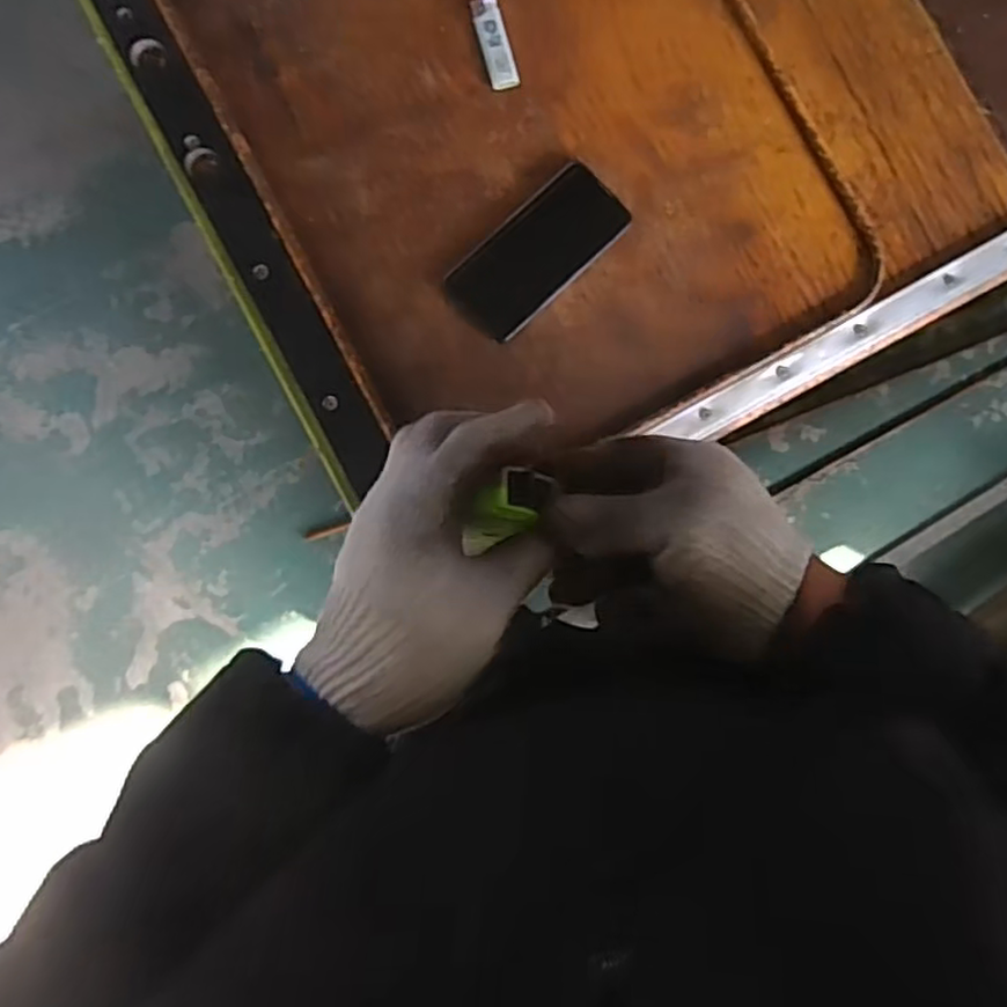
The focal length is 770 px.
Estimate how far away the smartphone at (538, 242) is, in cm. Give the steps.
Opposite edges: (465, 319), (607, 186)
Actual size parallel to the image plane ≈ 16.3 cm
Size in the image = sqrt((607 - 465)^2 + (319 - 186)^2) = 195 px
Depth = focal length * actual size / size in the image = 770 * 16.3 / 195 = 64.4 cm
